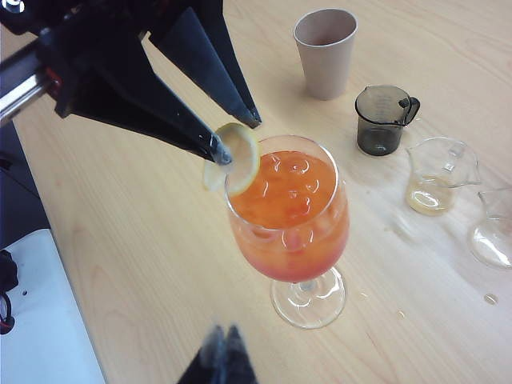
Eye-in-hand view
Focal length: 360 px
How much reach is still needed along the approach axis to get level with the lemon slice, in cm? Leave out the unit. 13.6
